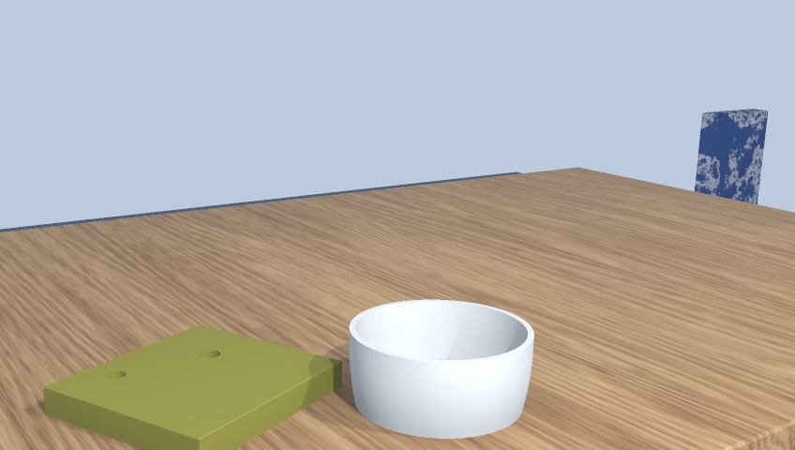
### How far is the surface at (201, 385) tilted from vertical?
roughly 90°

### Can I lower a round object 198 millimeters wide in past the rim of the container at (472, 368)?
no

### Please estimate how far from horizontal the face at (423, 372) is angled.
roughly 89°

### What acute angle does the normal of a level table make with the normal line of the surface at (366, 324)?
roughly 89°

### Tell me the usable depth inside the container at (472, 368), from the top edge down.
roughly 42 millimeters

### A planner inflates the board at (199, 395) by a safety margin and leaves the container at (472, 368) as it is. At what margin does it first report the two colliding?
roughly 10 millimeters

